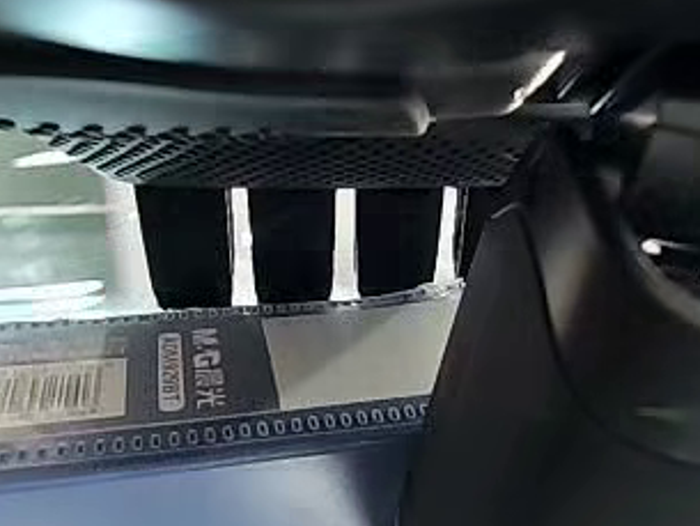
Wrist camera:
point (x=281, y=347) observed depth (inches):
4
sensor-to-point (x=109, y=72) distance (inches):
3
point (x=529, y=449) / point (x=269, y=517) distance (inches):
2
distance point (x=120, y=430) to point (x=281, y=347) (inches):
1
